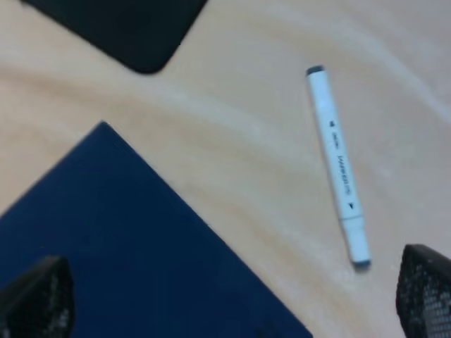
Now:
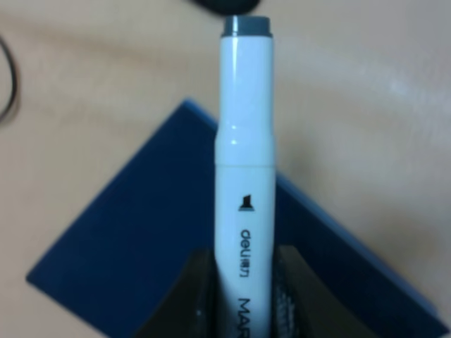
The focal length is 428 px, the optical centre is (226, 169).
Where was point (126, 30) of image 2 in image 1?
[64, 68]
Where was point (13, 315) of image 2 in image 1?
out of view
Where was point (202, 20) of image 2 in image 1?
[120, 66]
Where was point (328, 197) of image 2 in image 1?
[210, 203]
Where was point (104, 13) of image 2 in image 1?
[49, 56]
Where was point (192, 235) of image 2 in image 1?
[96, 226]
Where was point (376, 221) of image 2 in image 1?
[247, 226]
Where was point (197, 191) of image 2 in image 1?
[104, 188]
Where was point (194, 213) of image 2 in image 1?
[99, 207]
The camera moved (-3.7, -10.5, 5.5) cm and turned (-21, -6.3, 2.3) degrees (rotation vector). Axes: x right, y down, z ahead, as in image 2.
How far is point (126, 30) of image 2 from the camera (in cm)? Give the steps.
Same point in image 1: (64, 68)
Lens distortion: small
Corrected for the turn = (64, 68) rotated by (21, 6.3, -2.3) degrees = (86, -107)
Parallax in y = -107 - 30 = -137 px
Pixels from centre = -107 - 169 = -276 px
Depth = (focal length × move down - pixels from centre × move ahead) / parallax = (428 × (-10.5) - (-276) × 5.5) / (-137) = (-4494 - (-1518)) / (-137) = -2976 / (-137) = 21.7 cm
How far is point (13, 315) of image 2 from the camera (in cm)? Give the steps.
Same point in image 1: out of view, so can't triangulate
Estimated depth ≈ 27.4 cm
